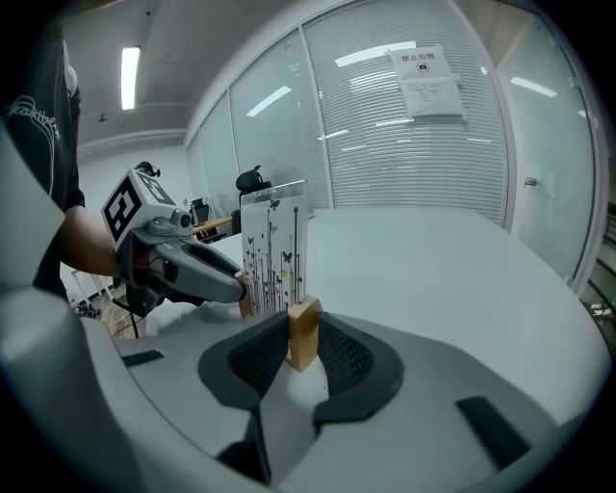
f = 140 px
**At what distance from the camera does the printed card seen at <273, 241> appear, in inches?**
about 4.4 inches

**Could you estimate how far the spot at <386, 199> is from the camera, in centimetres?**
about 76.9 centimetres

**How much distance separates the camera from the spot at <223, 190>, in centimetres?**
about 180.8 centimetres

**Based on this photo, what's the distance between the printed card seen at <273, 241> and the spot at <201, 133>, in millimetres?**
about 2989 millimetres

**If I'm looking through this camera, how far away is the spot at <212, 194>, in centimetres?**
about 208.1 centimetres

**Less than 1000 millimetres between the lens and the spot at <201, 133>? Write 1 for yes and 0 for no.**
0

